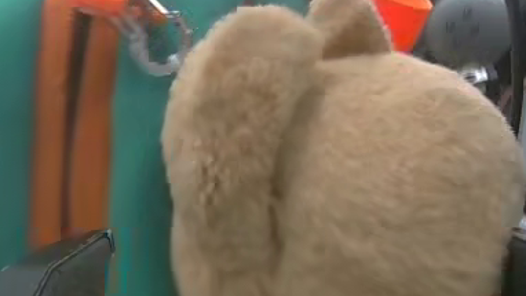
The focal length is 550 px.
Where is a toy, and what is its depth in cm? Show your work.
Pixel: (347, 176)
Endpoints: (171, 235), (520, 151)
Size in the image = √((520 - 171)² + (235 - 151)²) = 359 px
Real size ≈ 6.2 cm
Depth = focal length · real size / size in the image = 550 · 6.2 / 359 = 9.5 cm
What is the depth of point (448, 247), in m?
0.09
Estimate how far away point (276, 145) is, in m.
0.09
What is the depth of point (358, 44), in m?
0.10
